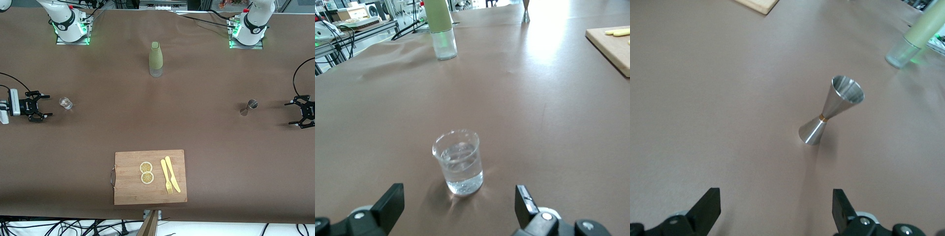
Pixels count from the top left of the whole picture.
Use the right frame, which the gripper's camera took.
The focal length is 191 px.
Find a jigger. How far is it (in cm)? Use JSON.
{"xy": [829, 113], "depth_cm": 27.3}
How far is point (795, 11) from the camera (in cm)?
61.3
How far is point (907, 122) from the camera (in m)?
0.466
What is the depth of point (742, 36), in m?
0.427
